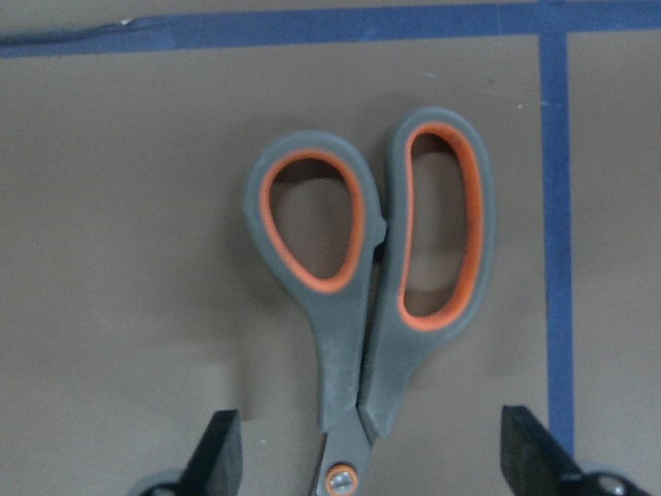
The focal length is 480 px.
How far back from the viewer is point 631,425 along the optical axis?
0.576 feet

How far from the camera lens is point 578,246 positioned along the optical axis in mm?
165

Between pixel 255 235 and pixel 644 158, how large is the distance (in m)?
0.135

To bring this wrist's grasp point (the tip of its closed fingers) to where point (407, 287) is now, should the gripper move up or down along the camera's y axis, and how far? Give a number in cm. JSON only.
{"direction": "up", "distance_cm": 4.5}

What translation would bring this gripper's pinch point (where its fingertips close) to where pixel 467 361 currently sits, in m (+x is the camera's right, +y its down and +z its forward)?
(0.034, -0.020, 0.004)

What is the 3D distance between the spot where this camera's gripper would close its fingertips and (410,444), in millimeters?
18

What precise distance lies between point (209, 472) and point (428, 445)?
0.082 meters

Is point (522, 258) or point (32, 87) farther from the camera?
point (522, 258)

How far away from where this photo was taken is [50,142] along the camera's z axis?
139mm

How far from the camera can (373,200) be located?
0.471 ft

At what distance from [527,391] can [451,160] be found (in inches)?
3.35

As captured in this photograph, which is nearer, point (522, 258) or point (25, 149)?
point (25, 149)

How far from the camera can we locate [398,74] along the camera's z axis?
0.150 metres

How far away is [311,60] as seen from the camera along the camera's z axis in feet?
0.480

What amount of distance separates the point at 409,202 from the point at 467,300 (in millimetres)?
37

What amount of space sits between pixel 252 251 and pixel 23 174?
7.0cm

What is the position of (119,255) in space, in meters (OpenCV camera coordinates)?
(-0.064, 0.002, 0.145)

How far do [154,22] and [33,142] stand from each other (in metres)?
0.049

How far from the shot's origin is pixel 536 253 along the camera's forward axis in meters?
0.163

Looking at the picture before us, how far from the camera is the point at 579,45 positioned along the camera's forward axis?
0.157 metres

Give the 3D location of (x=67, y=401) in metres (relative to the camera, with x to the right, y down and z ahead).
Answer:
(-0.081, 0.047, 0.147)

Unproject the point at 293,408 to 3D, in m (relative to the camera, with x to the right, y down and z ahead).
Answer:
(-0.012, 0.052, 0.158)

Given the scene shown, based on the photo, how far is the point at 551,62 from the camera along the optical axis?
0.157 metres

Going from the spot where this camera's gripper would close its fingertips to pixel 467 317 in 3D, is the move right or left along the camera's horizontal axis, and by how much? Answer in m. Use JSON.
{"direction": "right", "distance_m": 0.031}
